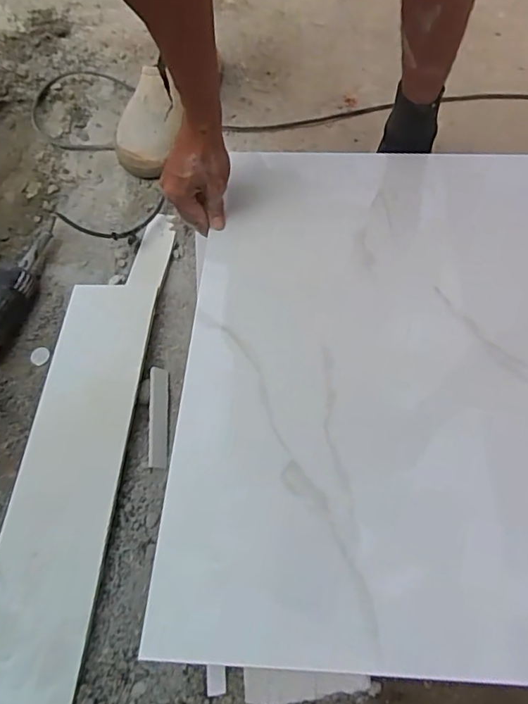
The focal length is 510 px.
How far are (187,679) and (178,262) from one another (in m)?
0.500

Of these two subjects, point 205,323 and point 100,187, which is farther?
point 100,187

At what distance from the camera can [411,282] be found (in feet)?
1.922

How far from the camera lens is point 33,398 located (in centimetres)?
68.3

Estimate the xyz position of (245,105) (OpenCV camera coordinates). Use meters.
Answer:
(-0.029, -0.424, 0.855)

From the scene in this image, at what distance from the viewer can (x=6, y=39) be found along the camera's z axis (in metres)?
0.970

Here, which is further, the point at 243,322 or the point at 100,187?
the point at 100,187

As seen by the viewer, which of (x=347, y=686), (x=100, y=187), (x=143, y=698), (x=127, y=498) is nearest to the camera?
(x=347, y=686)

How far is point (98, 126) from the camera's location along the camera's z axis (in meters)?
0.869

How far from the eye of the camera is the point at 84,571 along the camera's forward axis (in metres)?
0.547

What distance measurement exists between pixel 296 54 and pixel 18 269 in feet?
1.986

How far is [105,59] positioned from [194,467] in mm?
800

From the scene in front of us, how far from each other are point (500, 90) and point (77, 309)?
2.616 feet

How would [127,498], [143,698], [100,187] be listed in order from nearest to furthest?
1. [143,698]
2. [127,498]
3. [100,187]

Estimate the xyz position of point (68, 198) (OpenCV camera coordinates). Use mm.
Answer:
(-301, -244, 810)

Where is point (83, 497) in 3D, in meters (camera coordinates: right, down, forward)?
(-0.194, 0.156, 0.582)

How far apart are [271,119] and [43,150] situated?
14.92 inches

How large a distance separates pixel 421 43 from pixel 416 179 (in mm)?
156

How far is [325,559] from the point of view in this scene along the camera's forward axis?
47.8 centimetres

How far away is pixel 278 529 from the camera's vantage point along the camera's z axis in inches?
19.47

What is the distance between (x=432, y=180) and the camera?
63.6cm

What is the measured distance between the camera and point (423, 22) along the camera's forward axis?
52.2 centimetres
